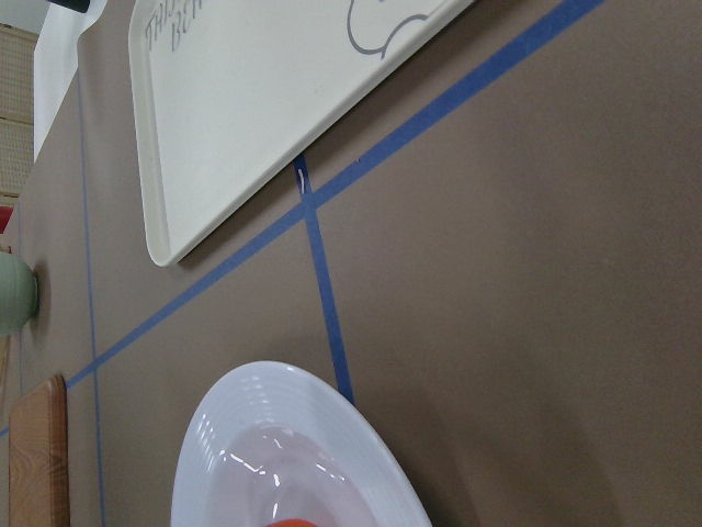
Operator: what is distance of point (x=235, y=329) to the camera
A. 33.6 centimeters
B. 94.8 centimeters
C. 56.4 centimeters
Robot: A.
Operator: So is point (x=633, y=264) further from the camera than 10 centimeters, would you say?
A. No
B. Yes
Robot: B.
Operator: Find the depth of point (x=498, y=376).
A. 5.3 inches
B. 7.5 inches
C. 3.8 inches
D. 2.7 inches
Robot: B.
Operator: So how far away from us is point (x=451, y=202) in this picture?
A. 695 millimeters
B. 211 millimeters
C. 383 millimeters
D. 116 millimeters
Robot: B.
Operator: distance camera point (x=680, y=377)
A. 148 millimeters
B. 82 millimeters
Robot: A.
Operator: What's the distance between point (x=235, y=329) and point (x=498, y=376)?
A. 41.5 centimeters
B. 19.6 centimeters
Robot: B.
